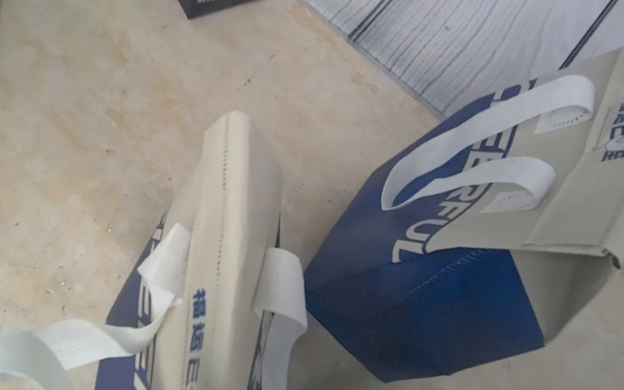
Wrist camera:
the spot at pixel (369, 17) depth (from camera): 557mm
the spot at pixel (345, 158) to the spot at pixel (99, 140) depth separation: 111mm
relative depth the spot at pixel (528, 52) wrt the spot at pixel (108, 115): 114mm
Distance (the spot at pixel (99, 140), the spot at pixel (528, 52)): 464mm
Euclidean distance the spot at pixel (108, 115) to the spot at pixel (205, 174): 289mm
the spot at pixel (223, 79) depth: 470mm
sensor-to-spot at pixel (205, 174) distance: 173mm
